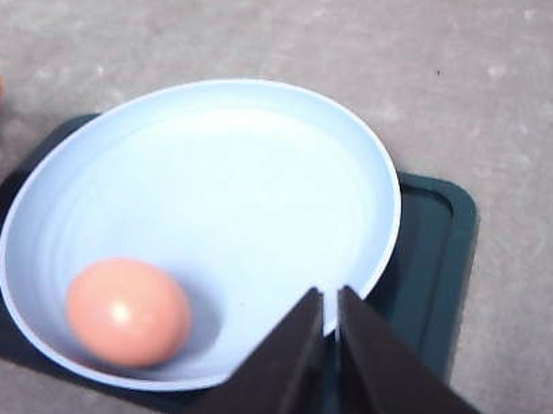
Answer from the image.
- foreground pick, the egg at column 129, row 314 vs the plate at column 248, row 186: egg
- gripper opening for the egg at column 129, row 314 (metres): 0.053
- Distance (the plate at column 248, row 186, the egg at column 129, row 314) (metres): 0.114
